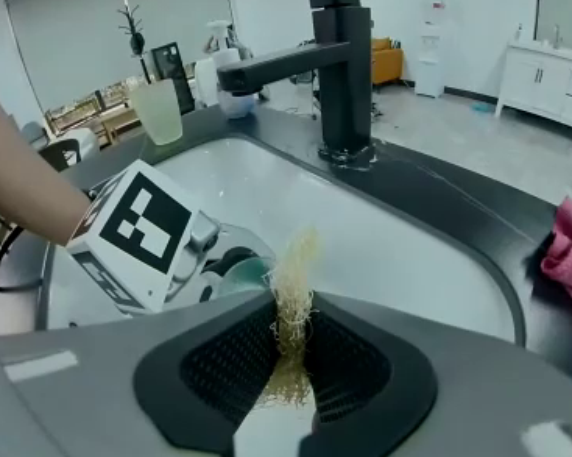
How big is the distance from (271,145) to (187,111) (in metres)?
3.672

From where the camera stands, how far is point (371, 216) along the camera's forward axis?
20.8 centimetres

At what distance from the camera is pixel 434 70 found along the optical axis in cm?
208.7

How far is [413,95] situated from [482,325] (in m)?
3.152

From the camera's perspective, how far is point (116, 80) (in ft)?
8.982

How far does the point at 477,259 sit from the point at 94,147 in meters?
3.175

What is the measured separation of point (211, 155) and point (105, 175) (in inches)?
7.34

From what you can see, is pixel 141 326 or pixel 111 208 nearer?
pixel 141 326

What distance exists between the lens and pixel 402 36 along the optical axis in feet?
7.390

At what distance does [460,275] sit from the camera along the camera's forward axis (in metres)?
0.153

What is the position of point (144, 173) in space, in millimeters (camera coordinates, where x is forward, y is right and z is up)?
(138, -92, 32)

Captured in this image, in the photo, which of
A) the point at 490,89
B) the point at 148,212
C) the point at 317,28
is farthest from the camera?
the point at 490,89

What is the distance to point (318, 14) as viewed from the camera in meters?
0.150

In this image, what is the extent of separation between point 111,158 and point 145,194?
352mm

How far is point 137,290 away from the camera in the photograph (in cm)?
12.8

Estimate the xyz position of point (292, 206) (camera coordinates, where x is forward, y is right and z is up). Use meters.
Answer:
(0.257, 0.007, 0.024)

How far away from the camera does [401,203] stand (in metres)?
0.191

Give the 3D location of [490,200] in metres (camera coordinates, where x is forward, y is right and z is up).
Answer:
(0.170, 0.181, 0.017)

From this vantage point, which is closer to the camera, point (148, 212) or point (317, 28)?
point (148, 212)

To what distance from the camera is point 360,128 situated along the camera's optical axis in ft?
0.735

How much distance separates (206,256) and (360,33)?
23.8 cm

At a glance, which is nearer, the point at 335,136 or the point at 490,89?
the point at 335,136

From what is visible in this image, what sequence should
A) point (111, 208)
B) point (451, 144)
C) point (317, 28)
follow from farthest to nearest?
point (451, 144) → point (317, 28) → point (111, 208)
